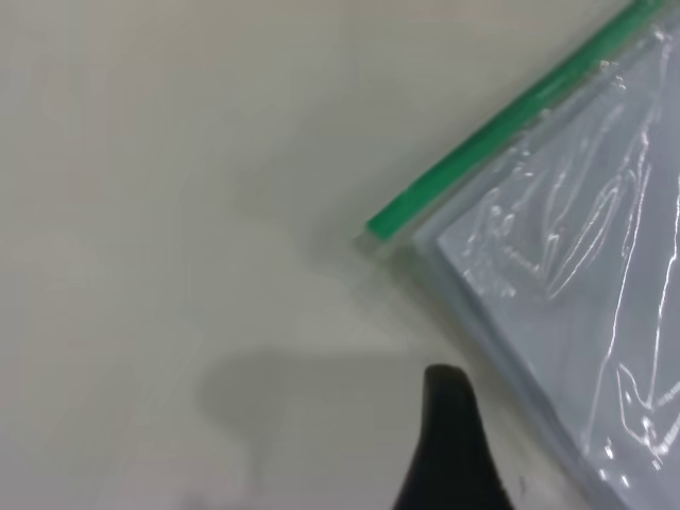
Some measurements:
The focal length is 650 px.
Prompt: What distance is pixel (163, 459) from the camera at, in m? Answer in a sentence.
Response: It's about 0.255 m away.

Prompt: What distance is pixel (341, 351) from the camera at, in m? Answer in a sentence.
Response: It's about 0.265 m away.

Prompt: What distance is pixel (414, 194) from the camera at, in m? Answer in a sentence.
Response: It's about 0.274 m away.

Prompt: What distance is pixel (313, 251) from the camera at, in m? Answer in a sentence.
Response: It's about 0.271 m away.

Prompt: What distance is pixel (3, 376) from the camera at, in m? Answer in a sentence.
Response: It's about 0.258 m away.

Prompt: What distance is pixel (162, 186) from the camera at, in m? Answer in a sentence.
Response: It's about 0.274 m away.

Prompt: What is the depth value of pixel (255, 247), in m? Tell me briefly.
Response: Estimated at 0.271 m.

